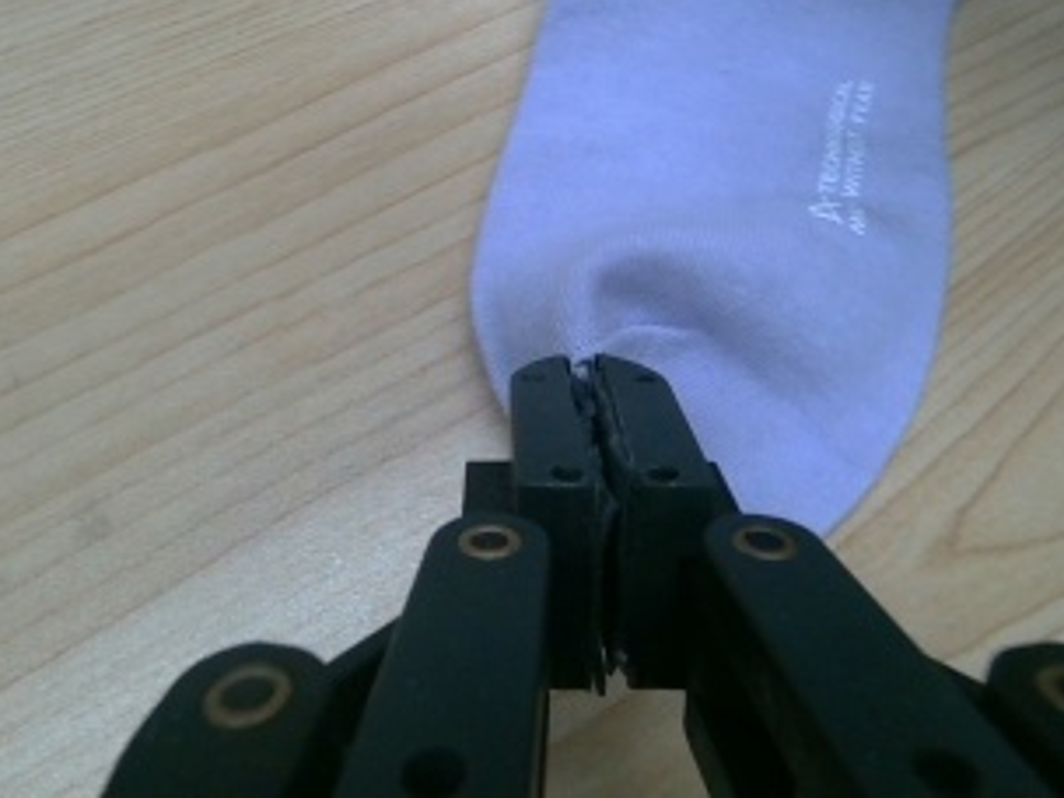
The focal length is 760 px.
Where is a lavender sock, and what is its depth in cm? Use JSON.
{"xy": [743, 183], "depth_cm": 13.3}
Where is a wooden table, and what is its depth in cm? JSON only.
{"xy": [110, 222], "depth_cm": 14.2}
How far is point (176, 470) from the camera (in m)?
0.123
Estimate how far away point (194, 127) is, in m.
0.150
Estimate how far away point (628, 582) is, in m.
0.077
